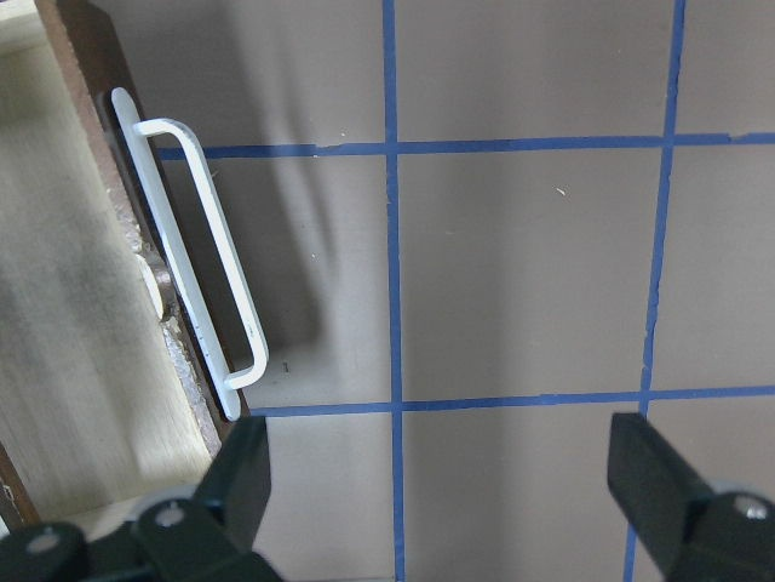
> Lateral shift needed to align the end effector with the handle near <136, 130>?
A) left by 16cm
B) right by 16cm
A
> in gripper frame, up/down to the handle near <136, 130>?
A) up by 9cm
B) down by 9cm
A
> Ignoring left-right and up-down, how far ahead of the fingers along the gripper's pointing direction is the handle near <136, 130>?
A) 35cm
B) 18cm
B
